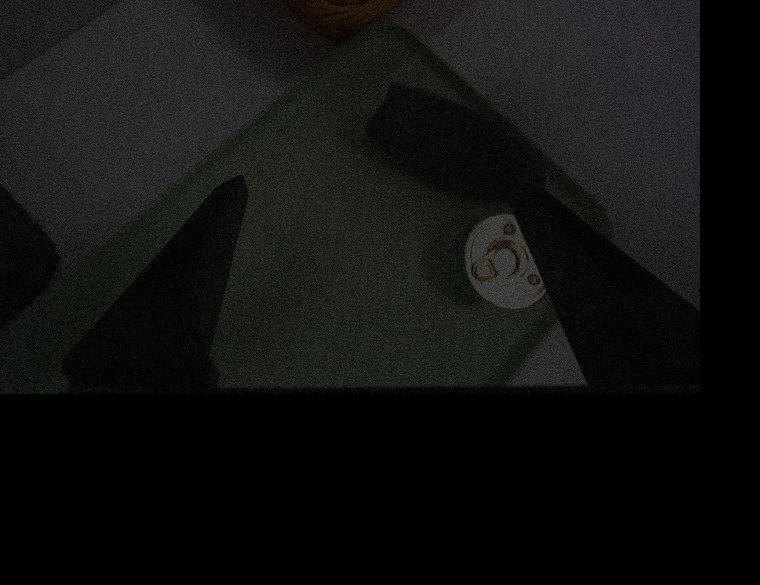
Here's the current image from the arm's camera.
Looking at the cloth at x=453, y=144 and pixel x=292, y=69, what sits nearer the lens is the cloth at x=453, y=144.
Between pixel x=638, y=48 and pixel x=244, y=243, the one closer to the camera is pixel x=244, y=243.
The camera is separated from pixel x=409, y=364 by 0.250 meters.
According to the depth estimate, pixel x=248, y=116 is 0.286 meters from the camera.
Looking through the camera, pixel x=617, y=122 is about 0.307 meters away.
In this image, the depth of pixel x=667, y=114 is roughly 0.312 meters.
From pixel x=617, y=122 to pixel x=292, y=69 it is 0.287 meters.
